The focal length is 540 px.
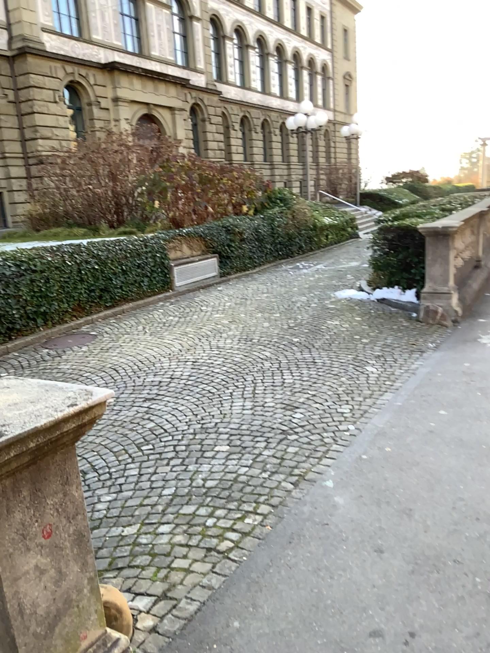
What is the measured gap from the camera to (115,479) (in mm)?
3590

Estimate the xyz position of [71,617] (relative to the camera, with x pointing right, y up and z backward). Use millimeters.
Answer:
(-553, -956, -1726)

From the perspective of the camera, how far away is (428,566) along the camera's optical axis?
7.99ft

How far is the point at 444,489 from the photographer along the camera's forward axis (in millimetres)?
3072

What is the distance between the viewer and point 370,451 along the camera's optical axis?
11.9ft

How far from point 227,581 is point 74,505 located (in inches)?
40.4

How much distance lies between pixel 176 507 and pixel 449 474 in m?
1.64

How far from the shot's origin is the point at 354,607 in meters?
2.21

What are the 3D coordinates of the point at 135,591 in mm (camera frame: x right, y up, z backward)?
(-474, -1191, -2350)

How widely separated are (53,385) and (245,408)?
3.09m

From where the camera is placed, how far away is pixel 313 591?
7.56ft

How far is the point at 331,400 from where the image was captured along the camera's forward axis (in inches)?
182

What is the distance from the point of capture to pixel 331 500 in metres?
3.03

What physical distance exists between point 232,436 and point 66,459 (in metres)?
2.52

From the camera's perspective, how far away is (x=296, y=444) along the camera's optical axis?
3852mm

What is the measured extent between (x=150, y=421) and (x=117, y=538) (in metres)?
1.85

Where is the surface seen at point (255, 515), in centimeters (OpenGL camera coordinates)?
(6, -107, -293)
